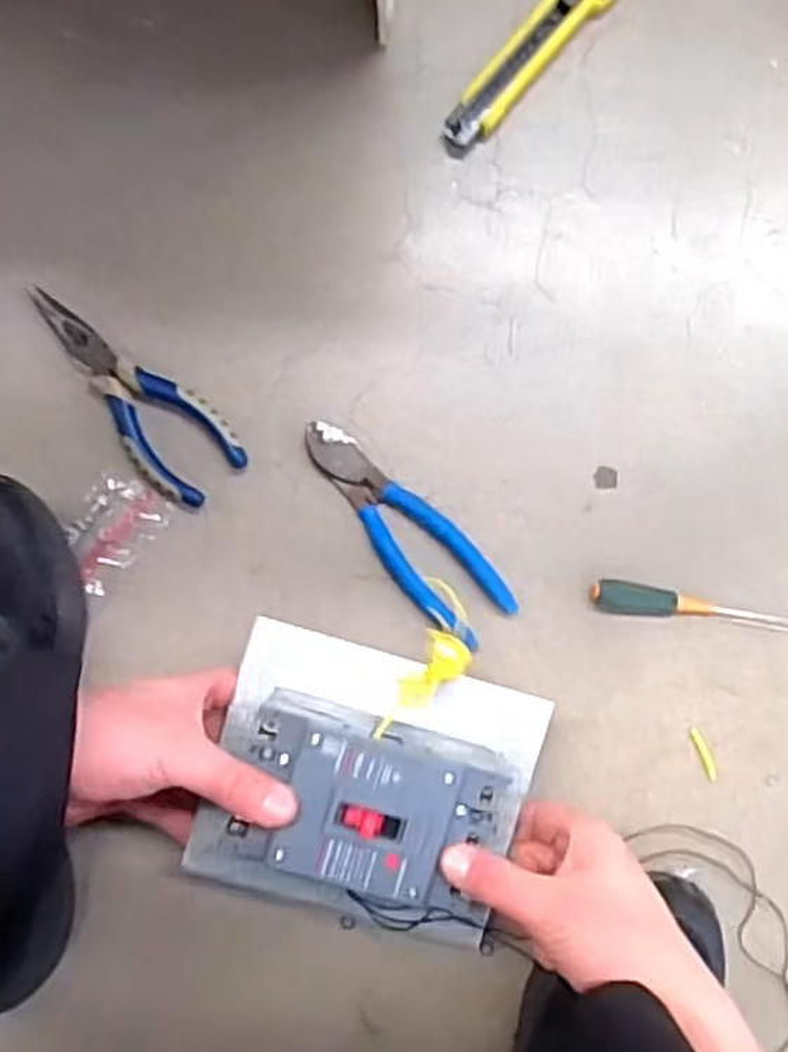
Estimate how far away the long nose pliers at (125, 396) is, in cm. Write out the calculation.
Edge pixels: (30, 292), (246, 468)
Physical size across the view ≈ 16.7 cm
Size in the image = √((246 − 30)² + (468 − 292)²) = 279 px
Focal length ≈ 890 px
Distance from the camera = focal length × physical size ÷ size in the image = 890 × 16.7 ÷ 279 = 53.3 cm
